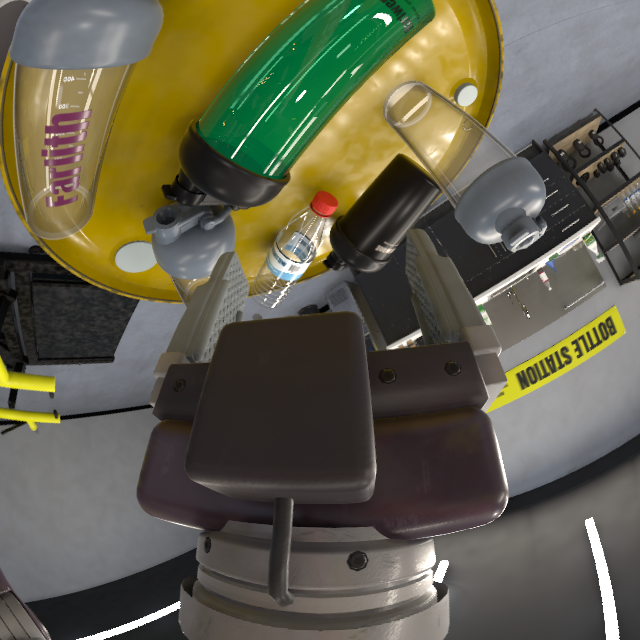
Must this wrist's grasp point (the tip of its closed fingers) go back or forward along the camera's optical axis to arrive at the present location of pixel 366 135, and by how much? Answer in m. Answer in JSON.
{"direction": "forward", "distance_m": 0.120}

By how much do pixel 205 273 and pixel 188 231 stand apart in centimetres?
4.6

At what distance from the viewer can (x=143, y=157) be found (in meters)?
0.19

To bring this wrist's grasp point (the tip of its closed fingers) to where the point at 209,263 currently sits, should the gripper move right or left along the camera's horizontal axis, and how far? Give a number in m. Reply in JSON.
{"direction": "left", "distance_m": 0.107}

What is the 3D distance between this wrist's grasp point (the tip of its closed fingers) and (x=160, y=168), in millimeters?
200

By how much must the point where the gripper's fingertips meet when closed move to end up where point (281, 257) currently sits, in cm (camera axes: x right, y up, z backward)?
(-5.5, 5.2, -22.3)

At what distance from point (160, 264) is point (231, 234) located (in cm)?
7.9

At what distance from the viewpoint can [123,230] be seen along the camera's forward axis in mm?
253

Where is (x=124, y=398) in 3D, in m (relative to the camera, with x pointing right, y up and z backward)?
(-3.215, -1.291, -3.671)

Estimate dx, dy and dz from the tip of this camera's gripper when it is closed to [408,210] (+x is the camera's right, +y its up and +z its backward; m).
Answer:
(0.110, 0.103, -0.166)

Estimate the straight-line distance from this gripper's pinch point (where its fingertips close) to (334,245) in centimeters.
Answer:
24.2

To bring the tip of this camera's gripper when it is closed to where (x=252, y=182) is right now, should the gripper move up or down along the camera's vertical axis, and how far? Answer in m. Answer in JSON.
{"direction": "up", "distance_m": 0.061}

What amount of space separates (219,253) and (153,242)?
0.228 ft

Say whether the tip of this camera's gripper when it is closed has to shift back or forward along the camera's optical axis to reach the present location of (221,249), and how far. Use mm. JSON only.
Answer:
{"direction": "forward", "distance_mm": 95}

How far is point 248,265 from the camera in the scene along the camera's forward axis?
44.1cm

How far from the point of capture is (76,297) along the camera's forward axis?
122.0 centimetres

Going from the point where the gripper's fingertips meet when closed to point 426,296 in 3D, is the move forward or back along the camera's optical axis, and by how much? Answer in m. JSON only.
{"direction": "back", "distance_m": 0.039}

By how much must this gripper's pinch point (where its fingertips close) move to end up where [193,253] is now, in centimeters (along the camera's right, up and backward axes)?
(-11.7, 2.6, -7.8)

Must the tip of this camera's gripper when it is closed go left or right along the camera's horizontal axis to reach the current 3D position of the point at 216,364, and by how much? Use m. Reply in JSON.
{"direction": "left", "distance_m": 0.022}

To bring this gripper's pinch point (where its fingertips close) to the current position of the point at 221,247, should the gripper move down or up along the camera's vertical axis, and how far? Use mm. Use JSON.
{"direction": "up", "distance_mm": 35}
